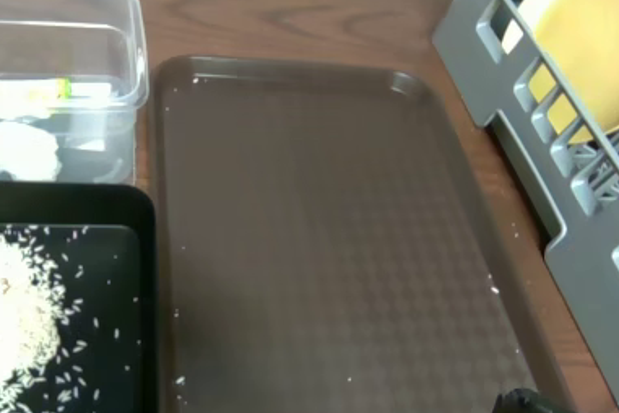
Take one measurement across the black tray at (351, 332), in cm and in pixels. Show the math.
Actual size ≈ 29.4 cm
Edge pixels: (161, 289), (518, 281)
Size in pixels = √((518 − 161)² + (289 − 281)²) = 357 px
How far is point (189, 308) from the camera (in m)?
0.383
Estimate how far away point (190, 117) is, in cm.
48.8
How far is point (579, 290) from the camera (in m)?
0.437
